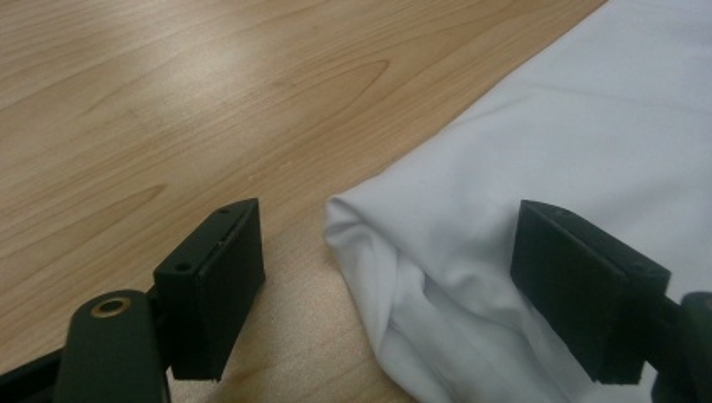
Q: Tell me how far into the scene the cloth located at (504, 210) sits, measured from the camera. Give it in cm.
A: 9.0 cm
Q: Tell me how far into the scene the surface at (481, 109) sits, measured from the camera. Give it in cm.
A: 11.8 cm
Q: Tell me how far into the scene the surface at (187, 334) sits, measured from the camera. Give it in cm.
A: 6.4 cm
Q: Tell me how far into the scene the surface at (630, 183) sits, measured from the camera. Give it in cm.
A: 9.8 cm
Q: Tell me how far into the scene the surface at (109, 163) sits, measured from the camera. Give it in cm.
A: 12.0 cm
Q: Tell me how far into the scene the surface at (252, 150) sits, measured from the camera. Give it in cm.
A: 12.6 cm
